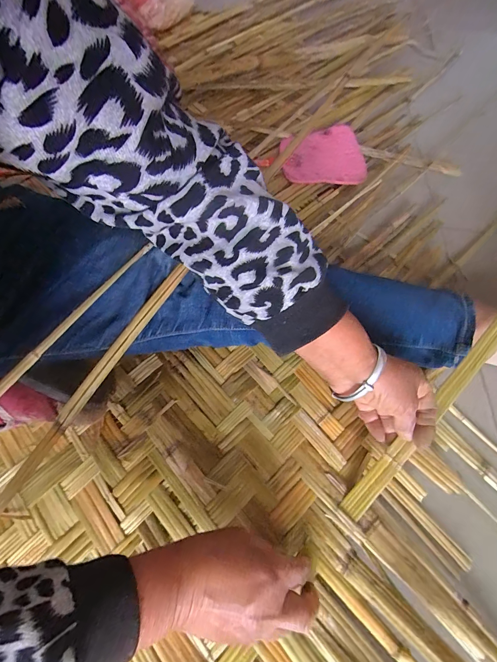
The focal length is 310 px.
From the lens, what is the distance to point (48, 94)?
0.474 feet

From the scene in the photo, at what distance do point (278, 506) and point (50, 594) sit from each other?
212mm

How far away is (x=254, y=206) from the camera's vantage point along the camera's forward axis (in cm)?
23.7

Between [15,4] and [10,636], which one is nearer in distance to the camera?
[15,4]

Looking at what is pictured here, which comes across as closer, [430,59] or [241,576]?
[241,576]

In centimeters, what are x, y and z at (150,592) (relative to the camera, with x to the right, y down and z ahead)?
(-7.1, 18.9, 22.7)

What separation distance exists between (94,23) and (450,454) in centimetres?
51.1

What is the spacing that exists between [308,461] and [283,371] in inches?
4.33

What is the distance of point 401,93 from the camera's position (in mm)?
860

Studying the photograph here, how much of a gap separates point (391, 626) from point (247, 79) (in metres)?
0.992

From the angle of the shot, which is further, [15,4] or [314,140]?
[314,140]

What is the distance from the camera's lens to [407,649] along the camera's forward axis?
0.285 meters

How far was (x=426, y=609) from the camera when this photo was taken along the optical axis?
298 mm

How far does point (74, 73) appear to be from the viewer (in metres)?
0.146

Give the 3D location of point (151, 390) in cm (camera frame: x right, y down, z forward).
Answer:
(-12.0, 7.4, 38.9)

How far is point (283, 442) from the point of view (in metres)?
0.364

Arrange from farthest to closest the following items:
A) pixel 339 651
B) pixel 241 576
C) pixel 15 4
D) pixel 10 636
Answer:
pixel 339 651 > pixel 241 576 > pixel 10 636 > pixel 15 4

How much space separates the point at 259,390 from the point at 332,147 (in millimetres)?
505

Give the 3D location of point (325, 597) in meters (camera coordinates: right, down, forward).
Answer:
(0.077, 0.266, 0.314)

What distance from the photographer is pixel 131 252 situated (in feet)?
1.113

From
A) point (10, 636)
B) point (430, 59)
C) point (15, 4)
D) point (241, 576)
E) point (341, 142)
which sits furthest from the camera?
point (430, 59)

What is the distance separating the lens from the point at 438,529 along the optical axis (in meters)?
0.361

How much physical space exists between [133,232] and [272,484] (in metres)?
0.316
